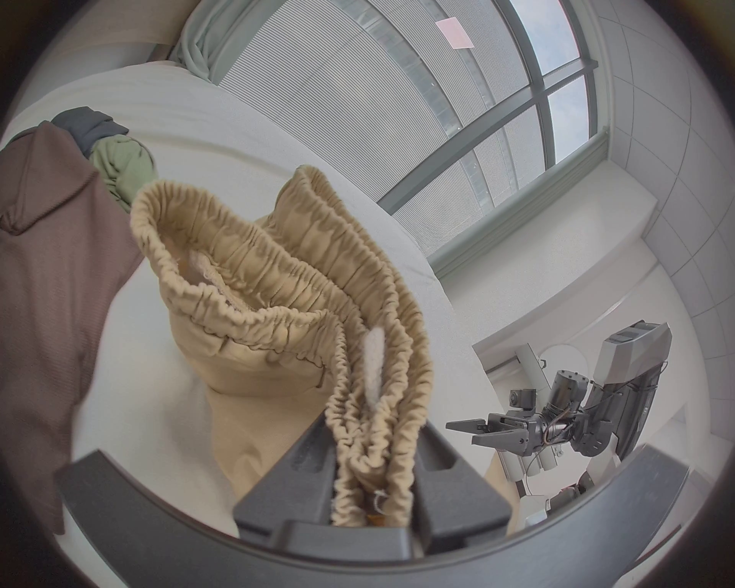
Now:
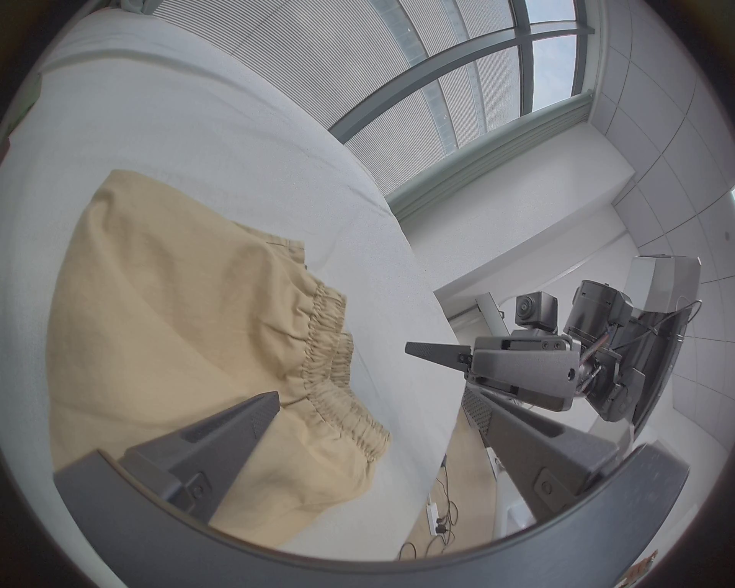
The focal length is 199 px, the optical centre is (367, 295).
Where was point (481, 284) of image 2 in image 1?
[520, 334]
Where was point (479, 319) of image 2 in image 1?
[519, 370]
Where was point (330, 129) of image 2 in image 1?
[379, 201]
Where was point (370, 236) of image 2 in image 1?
[425, 309]
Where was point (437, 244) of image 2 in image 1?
[477, 298]
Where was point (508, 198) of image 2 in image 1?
[543, 250]
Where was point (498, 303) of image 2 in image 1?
[537, 353]
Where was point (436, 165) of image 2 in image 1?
[473, 226]
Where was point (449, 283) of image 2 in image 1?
[489, 336]
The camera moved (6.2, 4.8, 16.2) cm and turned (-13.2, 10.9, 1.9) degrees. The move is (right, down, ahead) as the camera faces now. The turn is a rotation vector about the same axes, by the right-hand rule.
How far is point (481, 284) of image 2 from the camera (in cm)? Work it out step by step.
Match in image 1: (520, 334)
Lens distortion: too large to triangulate
Depth by eye ≈ 215.5 cm
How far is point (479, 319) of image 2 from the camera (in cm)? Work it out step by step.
Match in image 1: (519, 370)
Lens distortion: too large to triangulate
Depth by eye ≈ 218.5 cm
